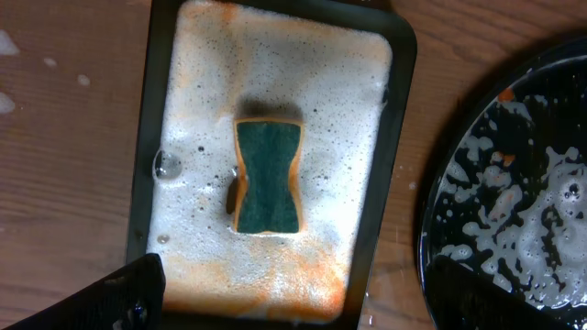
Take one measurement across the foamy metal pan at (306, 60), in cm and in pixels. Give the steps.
Physical size ≈ 21.1 cm
Edge pixels: (136, 152), (389, 178)
Size in pixels = sqrt((389 - 136)^2 + (178 - 152)^2) = 254 px
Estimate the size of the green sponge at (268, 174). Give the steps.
Physical size ≈ 8.7 cm
Edge pixels: (268, 118), (268, 231)
Size in pixels = 231 - 118 = 113 px
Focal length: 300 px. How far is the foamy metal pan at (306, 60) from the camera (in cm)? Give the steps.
Distance = focal length * physical size / size in pixels = 300 * 21.1 / 254 = 24.9 cm
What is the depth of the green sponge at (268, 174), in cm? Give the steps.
Distance = focal length * physical size / size in pixels = 300 * 8.7 / 113 = 23.1 cm
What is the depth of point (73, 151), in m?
0.240
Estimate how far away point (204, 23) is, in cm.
22.9
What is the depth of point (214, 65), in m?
0.235
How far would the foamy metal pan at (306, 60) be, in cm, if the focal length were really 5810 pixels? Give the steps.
Distance = focal length * physical size / size in pixels = 5810 * 21.1 / 254 = 482.6 cm
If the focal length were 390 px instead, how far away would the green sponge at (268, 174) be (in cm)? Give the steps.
Distance = focal length * physical size / size in pixels = 390 * 8.7 / 113 = 30.0 cm
